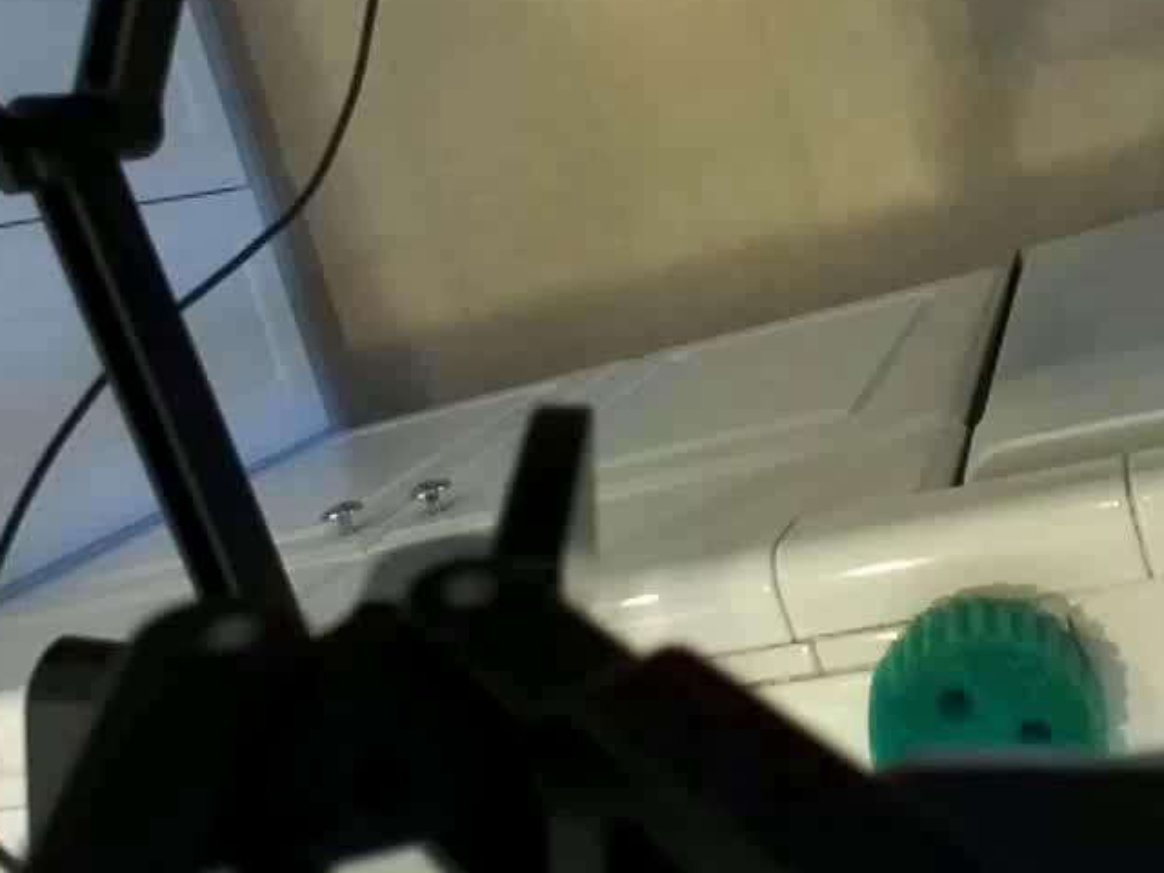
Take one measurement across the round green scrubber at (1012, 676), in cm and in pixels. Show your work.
Real span: about 9.1 cm
Edges: (872, 683), (1094, 672)
Span in pixels = sqrt((1094 - 872)^2 + (683 - 672)^2) = 222 px
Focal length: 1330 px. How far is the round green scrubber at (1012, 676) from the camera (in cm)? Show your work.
Distance from the camera = focal length * real span / span in pixels = 1330 * 9.1 / 222 = 54.5 cm
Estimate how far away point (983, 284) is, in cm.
130.1
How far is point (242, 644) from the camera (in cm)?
10.6
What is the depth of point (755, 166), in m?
1.570
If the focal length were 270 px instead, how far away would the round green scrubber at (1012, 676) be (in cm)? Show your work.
Distance from the camera = focal length * real span / span in pixels = 270 * 9.1 / 222 = 11.1 cm
